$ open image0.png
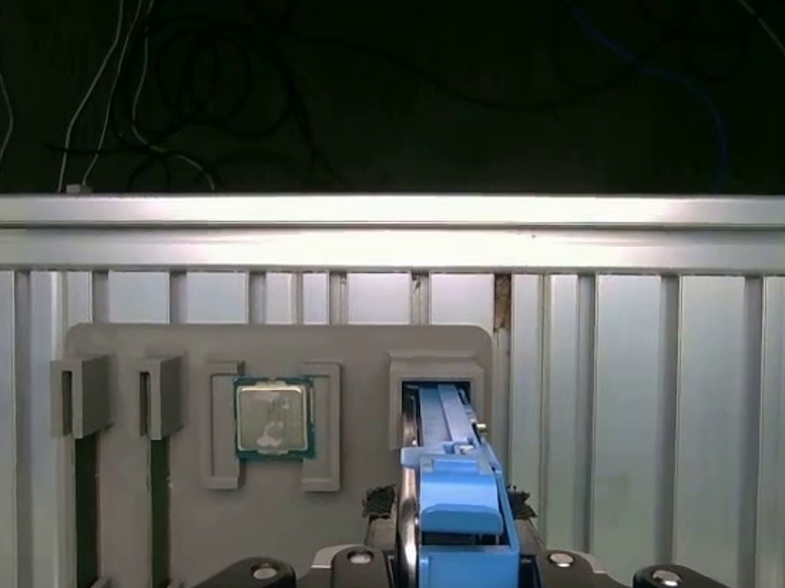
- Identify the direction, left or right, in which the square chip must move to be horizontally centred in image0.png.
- right
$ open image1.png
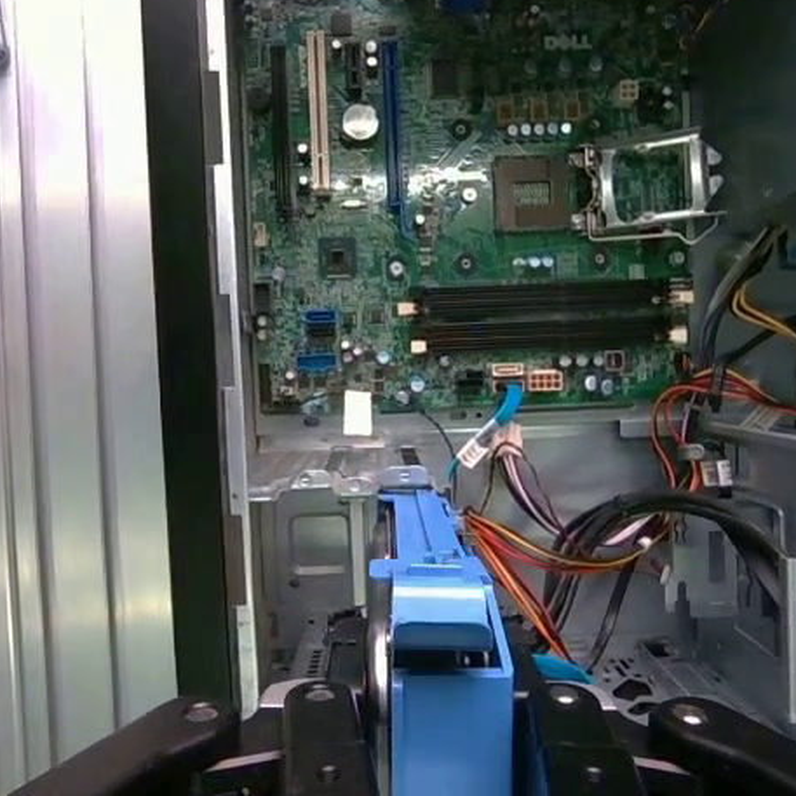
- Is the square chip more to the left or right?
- right
